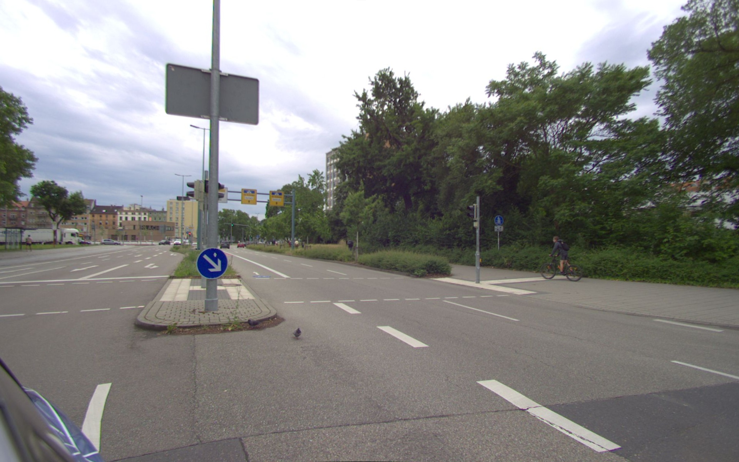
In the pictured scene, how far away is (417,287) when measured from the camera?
47.5 feet

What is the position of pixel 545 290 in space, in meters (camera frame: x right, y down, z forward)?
(6.35, 2.08, 13.38)

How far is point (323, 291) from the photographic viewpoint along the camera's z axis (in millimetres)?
12084

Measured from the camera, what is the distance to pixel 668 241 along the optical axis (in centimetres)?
1552

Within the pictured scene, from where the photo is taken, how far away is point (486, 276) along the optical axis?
722 inches

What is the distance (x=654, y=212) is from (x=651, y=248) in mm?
1521

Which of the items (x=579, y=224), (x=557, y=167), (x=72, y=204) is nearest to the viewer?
(x=579, y=224)

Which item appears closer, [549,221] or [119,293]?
[119,293]

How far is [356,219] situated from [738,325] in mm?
21544

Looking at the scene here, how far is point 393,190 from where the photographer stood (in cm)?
3987

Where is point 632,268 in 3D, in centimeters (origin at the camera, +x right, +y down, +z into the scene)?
(1117, 159, 1598)

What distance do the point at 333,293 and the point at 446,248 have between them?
694 inches

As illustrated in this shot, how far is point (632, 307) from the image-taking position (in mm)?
10414

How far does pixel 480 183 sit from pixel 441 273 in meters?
7.72

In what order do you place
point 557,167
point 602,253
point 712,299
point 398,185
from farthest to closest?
point 398,185, point 557,167, point 602,253, point 712,299

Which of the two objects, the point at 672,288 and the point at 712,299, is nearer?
the point at 712,299

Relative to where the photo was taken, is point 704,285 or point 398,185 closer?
point 704,285

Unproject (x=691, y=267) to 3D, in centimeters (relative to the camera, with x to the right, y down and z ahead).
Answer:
(1257, 140, 1471)

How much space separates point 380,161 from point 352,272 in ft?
61.4

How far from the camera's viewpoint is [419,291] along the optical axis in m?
13.0

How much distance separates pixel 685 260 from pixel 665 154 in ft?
25.1

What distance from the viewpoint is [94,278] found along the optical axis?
1452cm

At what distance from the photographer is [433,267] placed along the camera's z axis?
18578mm
